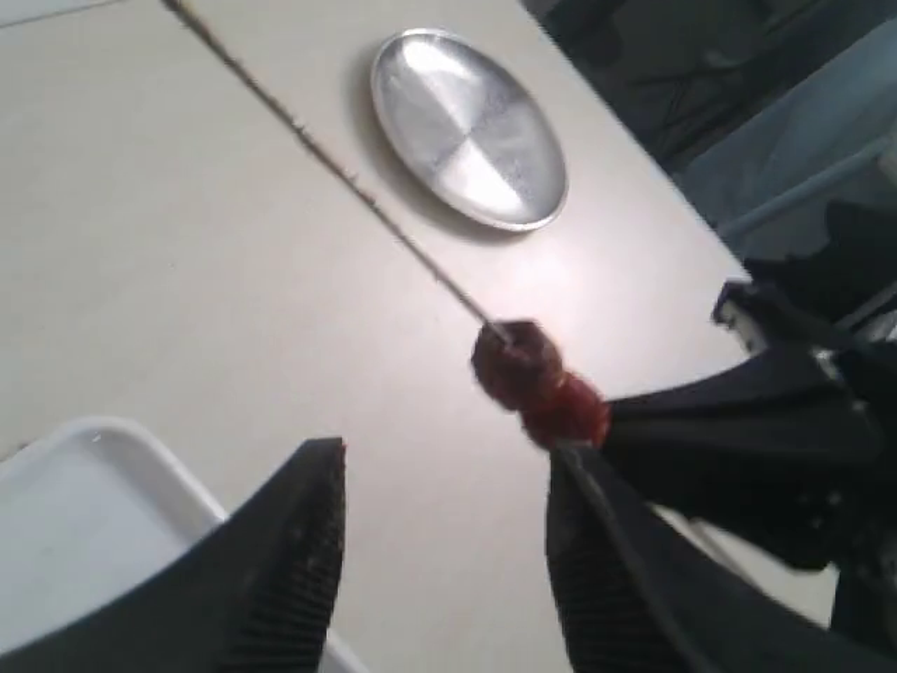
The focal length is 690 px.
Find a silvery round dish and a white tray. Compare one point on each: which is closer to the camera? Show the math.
Silvery round dish: pixel (459, 119), depth ≈ 59.5 cm
White tray: pixel (101, 508), depth ≈ 31.4 cm
Comparison: 31.4 < 59.5
Closer to the camera: white tray
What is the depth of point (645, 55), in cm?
280.0
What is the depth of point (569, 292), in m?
0.580
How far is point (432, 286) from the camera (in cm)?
49.4
